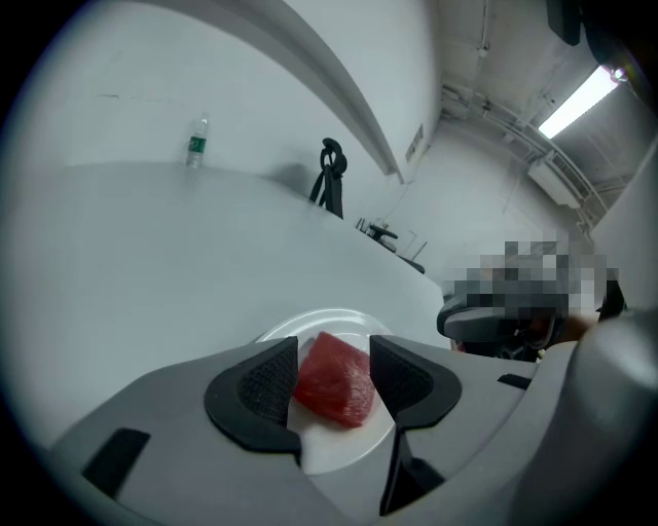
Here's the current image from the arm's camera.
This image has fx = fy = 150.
[request] Tell me the distance from the camera to the white plate. (Unit: meters) Just the number. If something is missing from the image, reply missing.
[reply] 0.14
[request] Who's farther from the camera here, the spot at column 293, row 212 or the spot at column 408, row 231?
[reply] spot at column 408, row 231
